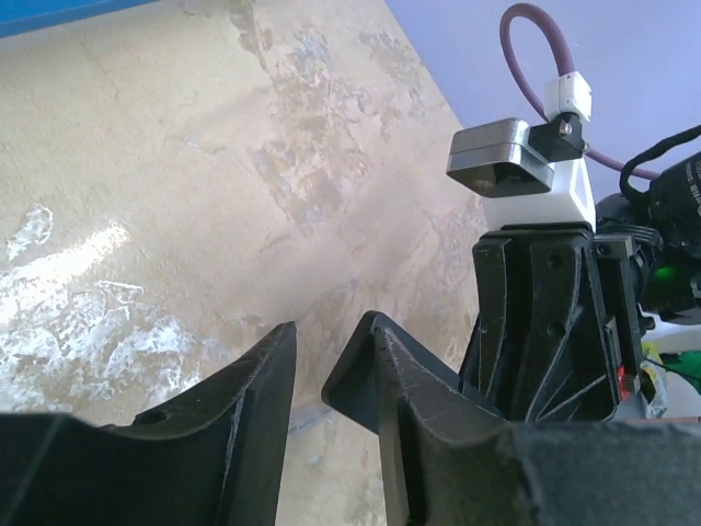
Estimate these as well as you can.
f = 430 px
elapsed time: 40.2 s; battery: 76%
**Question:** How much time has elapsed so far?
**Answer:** 40.2 seconds have elapsed.

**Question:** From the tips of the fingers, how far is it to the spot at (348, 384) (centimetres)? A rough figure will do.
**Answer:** 2cm.

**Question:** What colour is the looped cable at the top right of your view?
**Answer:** Dull purple

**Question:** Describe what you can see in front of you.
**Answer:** Black gripper fingers reach in from the bottom of the view, with a dark object by their tips. Below is a worn beige surface with pale, patchy stains, and on the right is another robot arm or gripper with black parts, a silver housing and a cable. A blue edge shows at the top left.

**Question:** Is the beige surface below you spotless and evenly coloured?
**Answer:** No, it's stained and patchy.

